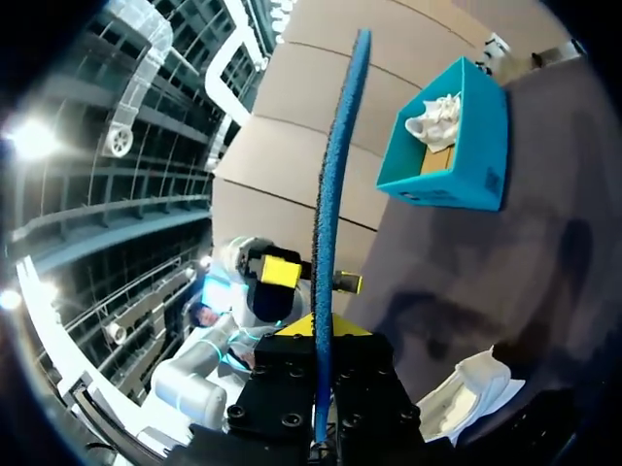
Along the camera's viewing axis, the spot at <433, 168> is 528 mm out.
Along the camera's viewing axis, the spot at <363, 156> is 1698 mm out.
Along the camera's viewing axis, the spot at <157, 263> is 4813 mm out.
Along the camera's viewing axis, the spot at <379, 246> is 791 mm out.
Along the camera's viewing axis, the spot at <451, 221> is 408 mm out.
